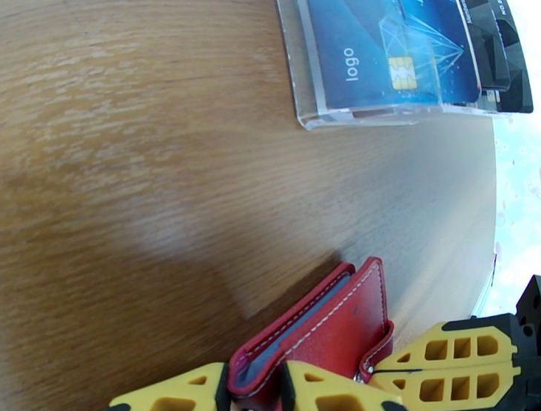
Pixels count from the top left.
<question>Find the depth of the spot at pixel column 455, row 91. Give it in m.</question>
<answer>roughly 0.079 meters</answer>
<question>How far back from the lens is the spot at pixel column 487, row 297, in m?</question>
<answer>roughly 0.496 meters</answer>
<question>How far is the spot at pixel column 393, row 292 from where the picture was taken, in m?</question>
<answer>roughly 0.158 meters</answer>
<question>Could you work out the distance between the spot at pixel column 220, row 300 and the spot at pixel column 455, row 91, in m?</question>
<answer>roughly 0.096 meters</answer>
<question>Find the distance between the spot at pixel column 434, row 403 and the camera. Give it in m.</question>
<answer>roughly 0.083 meters</answer>
<question>Report the point-to-point distance between the spot at pixel column 184, row 45 and the spot at pixel column 168, row 110. Give it in m.</question>
<answer>roughly 0.020 meters</answer>
